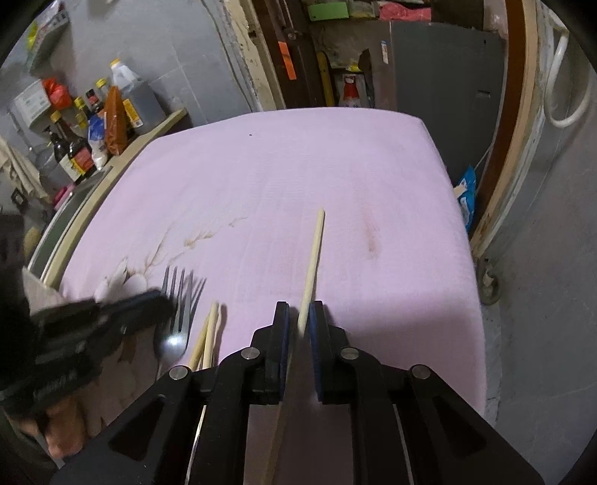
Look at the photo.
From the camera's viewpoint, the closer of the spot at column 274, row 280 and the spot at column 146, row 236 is the spot at column 274, row 280.
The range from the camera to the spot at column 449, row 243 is five inches.
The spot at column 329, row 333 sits four inches from the camera.
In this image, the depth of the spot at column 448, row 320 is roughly four inches.
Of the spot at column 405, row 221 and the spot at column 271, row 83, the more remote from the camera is the spot at column 271, row 83.
